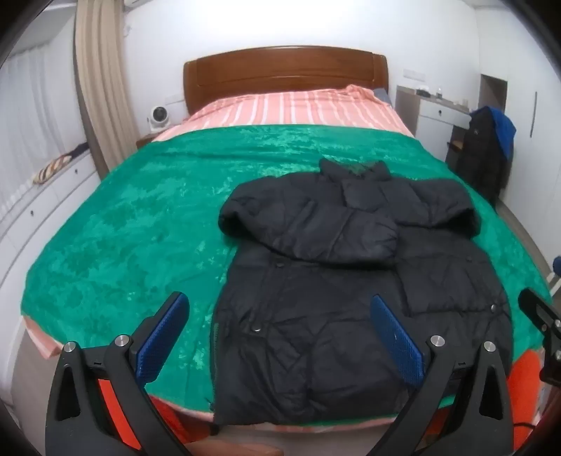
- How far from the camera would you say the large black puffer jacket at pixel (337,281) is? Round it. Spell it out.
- Thirty-two centimetres
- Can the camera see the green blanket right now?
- Yes
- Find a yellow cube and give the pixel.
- Not visible
